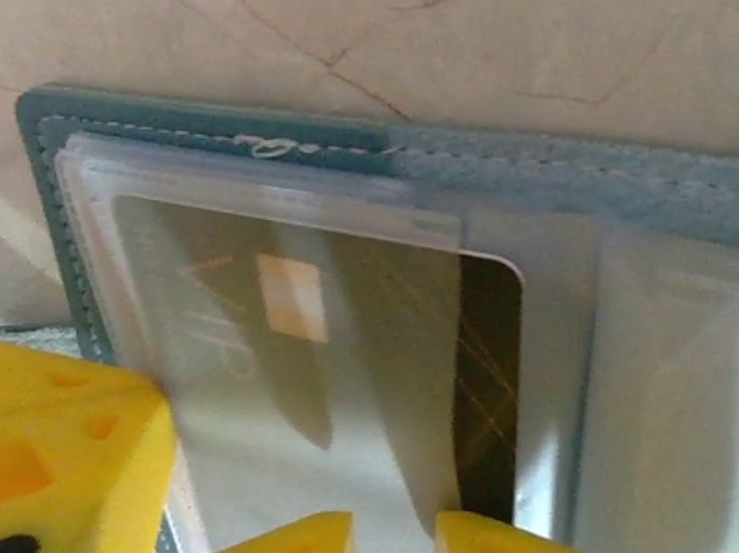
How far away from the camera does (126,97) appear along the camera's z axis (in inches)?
3.64

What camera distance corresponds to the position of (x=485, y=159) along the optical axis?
73 millimetres

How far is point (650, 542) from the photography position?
0.268ft

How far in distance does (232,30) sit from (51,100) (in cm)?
3.2

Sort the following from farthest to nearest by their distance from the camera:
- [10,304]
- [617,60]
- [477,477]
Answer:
[10,304] > [477,477] > [617,60]

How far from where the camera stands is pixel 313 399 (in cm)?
9.2

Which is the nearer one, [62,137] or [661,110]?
[661,110]

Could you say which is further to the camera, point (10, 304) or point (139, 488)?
point (10, 304)

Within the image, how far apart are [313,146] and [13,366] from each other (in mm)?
55

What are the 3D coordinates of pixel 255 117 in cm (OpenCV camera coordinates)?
(-1.3, -1.9, 8.4)

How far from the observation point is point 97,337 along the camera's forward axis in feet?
0.37

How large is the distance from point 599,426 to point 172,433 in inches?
2.49

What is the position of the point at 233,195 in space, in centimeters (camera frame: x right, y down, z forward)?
(-1.6, -0.9, 8.3)

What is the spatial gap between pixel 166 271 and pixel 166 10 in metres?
0.03

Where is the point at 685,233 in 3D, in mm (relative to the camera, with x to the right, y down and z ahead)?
(29, -4, 64)

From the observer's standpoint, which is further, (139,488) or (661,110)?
(139,488)

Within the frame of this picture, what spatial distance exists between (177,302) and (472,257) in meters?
0.04

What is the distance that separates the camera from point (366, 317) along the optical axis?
0.269ft

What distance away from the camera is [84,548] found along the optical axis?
7.7 cm

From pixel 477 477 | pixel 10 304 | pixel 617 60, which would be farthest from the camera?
pixel 10 304

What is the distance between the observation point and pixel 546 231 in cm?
6.8

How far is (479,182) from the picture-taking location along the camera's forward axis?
72mm

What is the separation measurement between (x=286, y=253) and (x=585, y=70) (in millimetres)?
38
